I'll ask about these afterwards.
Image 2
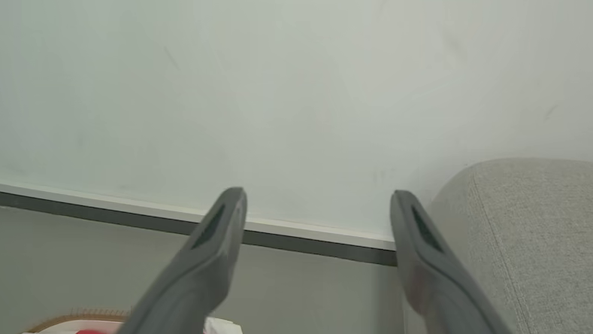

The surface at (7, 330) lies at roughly 58 cm from the camera.
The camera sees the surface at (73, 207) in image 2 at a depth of 80 cm.
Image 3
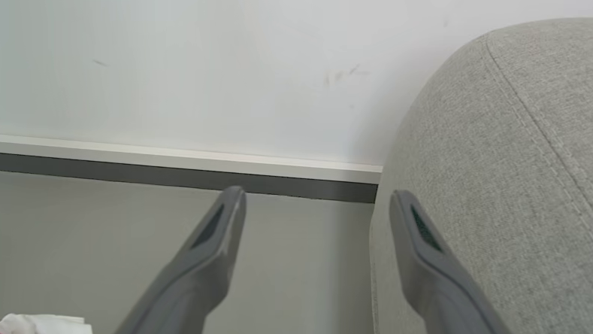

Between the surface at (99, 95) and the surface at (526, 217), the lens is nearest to the surface at (526, 217).
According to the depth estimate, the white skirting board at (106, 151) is 52 cm from the camera.
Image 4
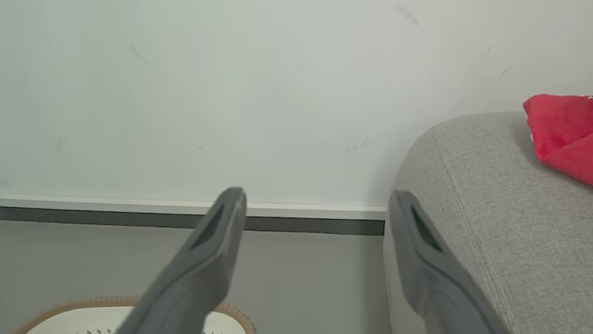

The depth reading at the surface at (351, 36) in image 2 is 52 cm.
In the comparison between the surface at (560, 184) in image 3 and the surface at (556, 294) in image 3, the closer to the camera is the surface at (556, 294) in image 3.
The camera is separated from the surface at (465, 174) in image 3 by 18 cm.
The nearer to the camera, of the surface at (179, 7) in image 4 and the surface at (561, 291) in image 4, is the surface at (561, 291) in image 4.
